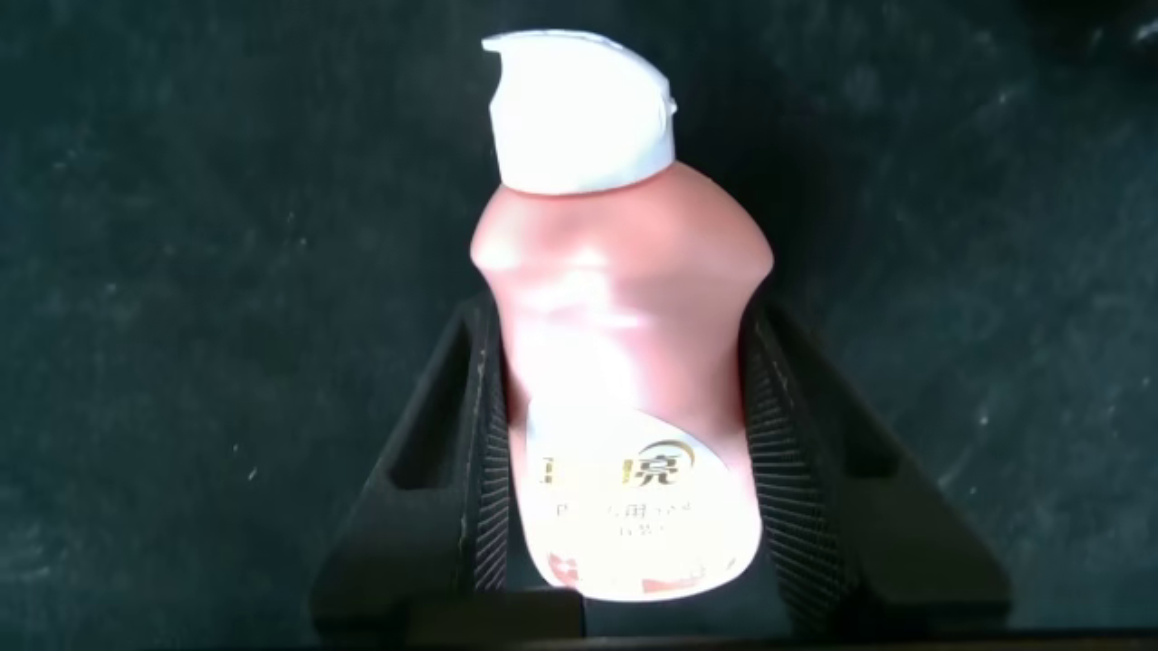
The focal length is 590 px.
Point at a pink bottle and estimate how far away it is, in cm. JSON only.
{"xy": [621, 254], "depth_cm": 8.8}
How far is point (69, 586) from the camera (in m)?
0.15
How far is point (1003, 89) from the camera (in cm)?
10.9
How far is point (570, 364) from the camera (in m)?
0.10
